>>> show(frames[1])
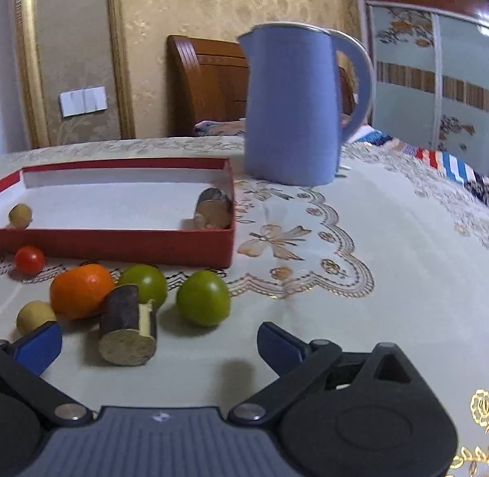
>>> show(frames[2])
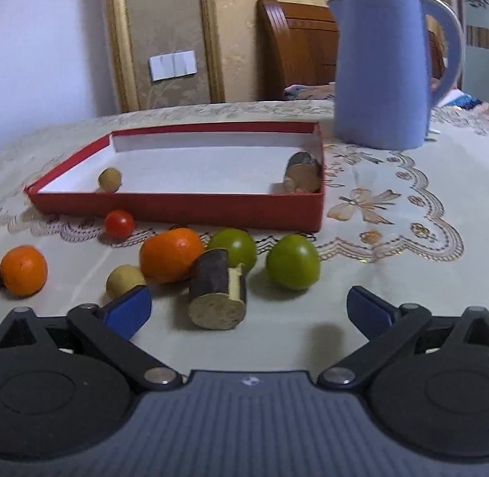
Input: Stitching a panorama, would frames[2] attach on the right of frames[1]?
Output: no
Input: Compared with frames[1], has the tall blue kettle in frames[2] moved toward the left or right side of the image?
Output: right
